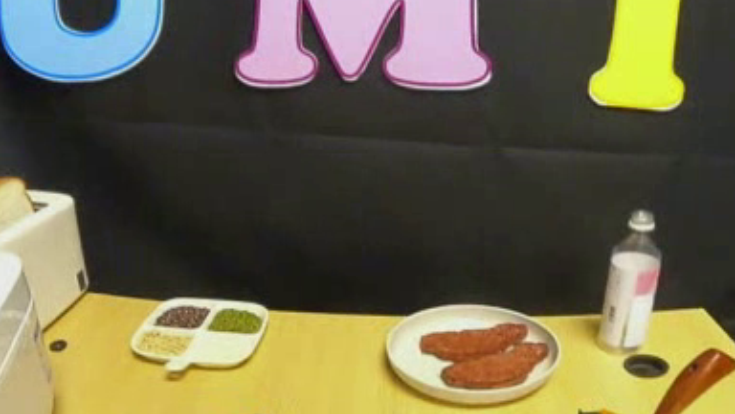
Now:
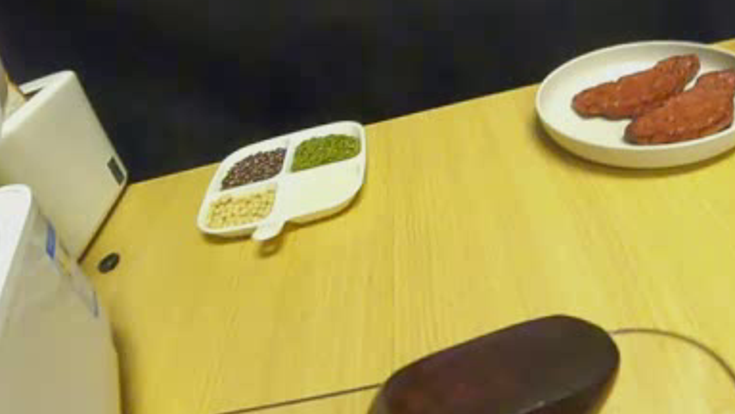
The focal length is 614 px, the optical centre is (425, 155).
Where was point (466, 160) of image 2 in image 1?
[328, 358]
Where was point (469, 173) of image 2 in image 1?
[327, 368]
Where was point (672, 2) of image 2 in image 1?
[549, 274]
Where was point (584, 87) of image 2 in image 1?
[433, 330]
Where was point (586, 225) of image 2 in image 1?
out of view
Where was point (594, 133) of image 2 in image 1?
[420, 366]
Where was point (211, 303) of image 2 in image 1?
[121, 403]
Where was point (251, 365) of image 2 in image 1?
out of view
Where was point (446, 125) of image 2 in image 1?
[326, 329]
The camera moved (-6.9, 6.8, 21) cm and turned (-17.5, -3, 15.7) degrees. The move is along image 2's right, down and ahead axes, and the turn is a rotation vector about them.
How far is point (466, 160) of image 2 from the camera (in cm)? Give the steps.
Same point in image 1: (328, 358)
Lens distortion: too large to triangulate
Depth ≈ 53.5 cm
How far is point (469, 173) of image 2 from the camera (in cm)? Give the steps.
Same point in image 1: (327, 368)
Lens distortion: too large to triangulate
Depth ≈ 51.5 cm
